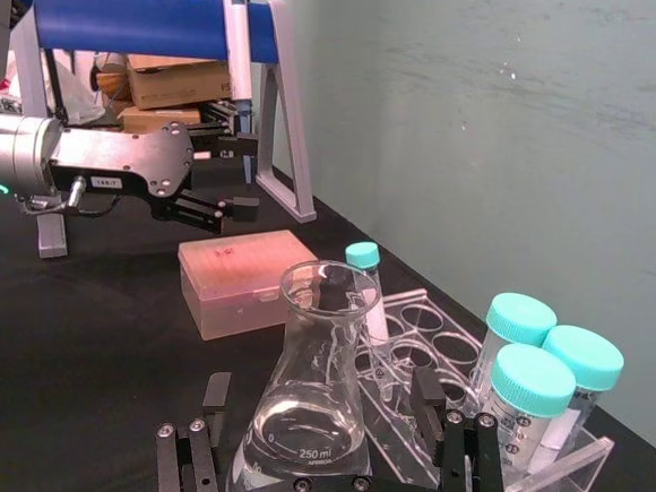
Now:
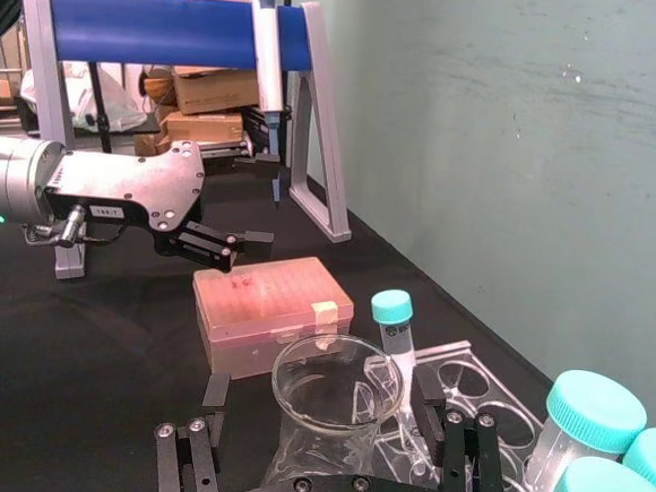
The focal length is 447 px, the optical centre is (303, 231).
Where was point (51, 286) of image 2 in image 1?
[36, 264]
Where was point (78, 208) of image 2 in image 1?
[80, 179]
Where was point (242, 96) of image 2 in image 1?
[199, 92]
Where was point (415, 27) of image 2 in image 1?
[368, 26]
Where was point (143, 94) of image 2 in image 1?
[95, 89]
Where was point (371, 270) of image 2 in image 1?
[336, 245]
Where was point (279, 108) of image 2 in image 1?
[250, 96]
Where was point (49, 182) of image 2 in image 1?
[52, 155]
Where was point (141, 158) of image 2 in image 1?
[135, 135]
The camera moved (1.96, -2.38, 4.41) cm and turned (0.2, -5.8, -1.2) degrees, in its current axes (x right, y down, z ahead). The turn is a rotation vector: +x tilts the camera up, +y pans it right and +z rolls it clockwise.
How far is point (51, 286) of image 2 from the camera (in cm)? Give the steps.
In image 1: (36, 264)
Lens distortion: small
Without the rotation = (36, 264) rotated by (-0.2, 5.8, 1.2) degrees = (93, 259)
Disparity in x = 93 - 51 = 42 px
Pixels from centre = 93 - 303 = -210 px
Depth = (focal length * move right - pixels from centre * move ahead) / disparity = (447 * 1.96 - (-210) * 4.41) / 42 = (876.12 - (-926.1)) / 42 = 1802.22 / 42 = 42.9 cm
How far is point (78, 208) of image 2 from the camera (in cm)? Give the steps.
In image 1: (80, 179)
Lens distortion: small
Without the rotation = (80, 179) rotated by (-0.2, 5.8, 1.2) degrees = (135, 179)
Disparity in x = 135 - 78 = 57 px
Pixels from centre = 135 - 303 = -168 px
Depth = (focal length * move right - pixels from centre * move ahead) / disparity = (447 * 1.96 - (-168) * 4.41) / 57 = (876.12 - (-740.88)) / 57 = 1617 / 57 = 28.4 cm
